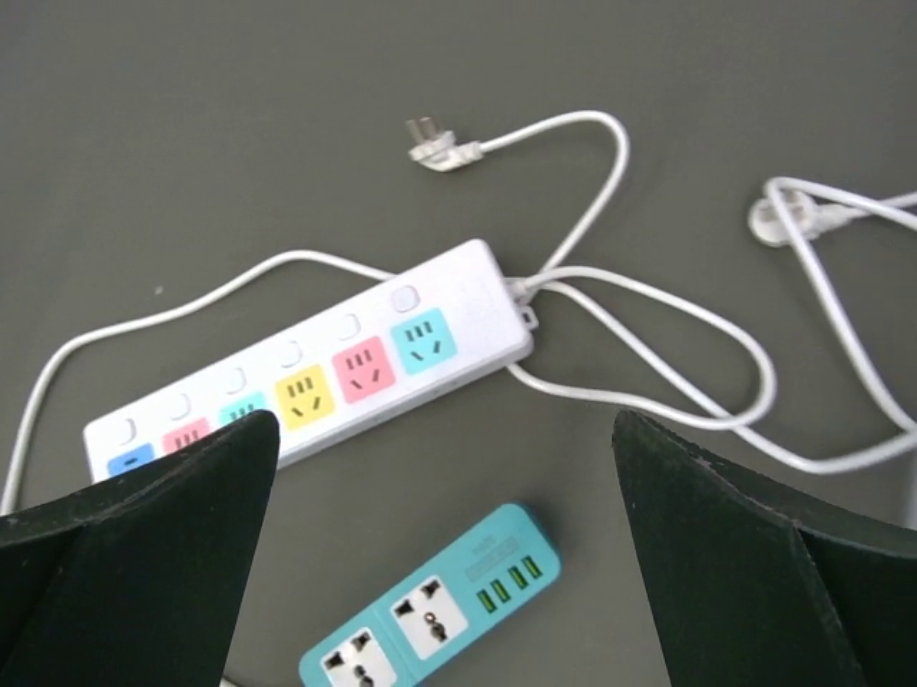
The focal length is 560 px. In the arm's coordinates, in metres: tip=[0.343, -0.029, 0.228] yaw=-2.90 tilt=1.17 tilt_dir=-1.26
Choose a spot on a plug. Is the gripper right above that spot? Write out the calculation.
Plug: pixel (437, 150)
Spot straight below the gripper: (502, 478)
Offset right in the picture ≈ -0.039 m
Offset up in the picture ≈ 0.222 m
Picture right, in the arm's axes = (cos(yaw), sin(yaw)) = (cos(-2.90), sin(-2.90)) = (-0.971, -0.239)
Picture up, in the arm's axes = (-sin(yaw), cos(yaw)) = (0.239, -0.971)
Move = offset right × picture right + offset up × picture up = -0.039 × (-0.971, -0.239) + 0.222 × (0.239, -0.971) = (0.091, -0.206) m
Target = tip + move = (0.343, -0.029) + (0.091, -0.206) = (0.434, -0.235) m
Distance to move = √(0.091² + (-0.206)²) = 0.225 m
Lined up (within 0.02 m)? 0.225 ≥ 0.02, so no
